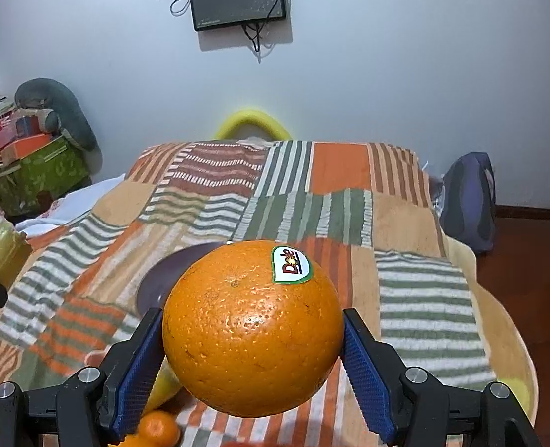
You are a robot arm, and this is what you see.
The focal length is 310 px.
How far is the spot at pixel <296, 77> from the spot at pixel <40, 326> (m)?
1.287 meters
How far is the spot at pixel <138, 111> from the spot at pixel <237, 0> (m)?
0.751 meters
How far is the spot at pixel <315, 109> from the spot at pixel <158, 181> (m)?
0.935 meters
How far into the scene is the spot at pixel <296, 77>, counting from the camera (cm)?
124.4 centimeters
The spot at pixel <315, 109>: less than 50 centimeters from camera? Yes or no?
no
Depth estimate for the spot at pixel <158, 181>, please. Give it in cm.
59.6 centimeters
